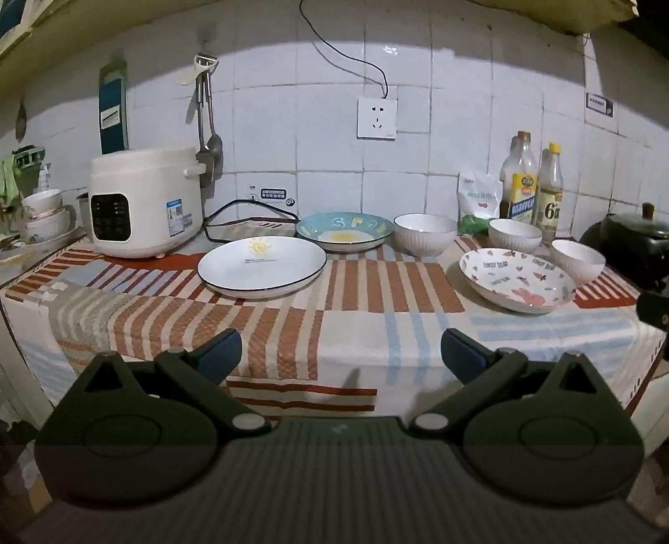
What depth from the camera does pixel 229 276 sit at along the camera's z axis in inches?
18.78

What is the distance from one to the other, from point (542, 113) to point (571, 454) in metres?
0.832

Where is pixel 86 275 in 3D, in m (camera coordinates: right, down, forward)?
(-0.488, 0.032, 0.461)

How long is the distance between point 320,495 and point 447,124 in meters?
0.736

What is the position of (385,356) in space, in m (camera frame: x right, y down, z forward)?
(0.053, 0.106, 0.327)

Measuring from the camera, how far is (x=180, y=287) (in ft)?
1.453

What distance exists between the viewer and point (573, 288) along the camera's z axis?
1.232ft

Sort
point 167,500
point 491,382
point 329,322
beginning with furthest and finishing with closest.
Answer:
point 329,322, point 491,382, point 167,500

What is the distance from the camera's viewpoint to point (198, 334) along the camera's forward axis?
34.3cm

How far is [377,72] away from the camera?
60.2 centimetres

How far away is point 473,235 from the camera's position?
0.679m

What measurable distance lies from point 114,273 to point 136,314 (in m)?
0.187

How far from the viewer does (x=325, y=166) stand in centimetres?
69.6

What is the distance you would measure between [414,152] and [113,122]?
0.796m

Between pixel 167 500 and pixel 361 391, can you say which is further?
pixel 361 391

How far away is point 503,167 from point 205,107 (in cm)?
73.4

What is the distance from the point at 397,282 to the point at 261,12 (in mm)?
674

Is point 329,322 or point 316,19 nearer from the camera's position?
point 329,322

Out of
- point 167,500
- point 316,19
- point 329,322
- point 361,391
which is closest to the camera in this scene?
point 167,500

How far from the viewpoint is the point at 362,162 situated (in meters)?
0.687

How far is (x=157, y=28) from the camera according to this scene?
1.803ft

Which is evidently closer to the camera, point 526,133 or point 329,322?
point 329,322

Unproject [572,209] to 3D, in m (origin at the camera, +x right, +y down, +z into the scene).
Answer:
(0.658, -0.138, 0.685)
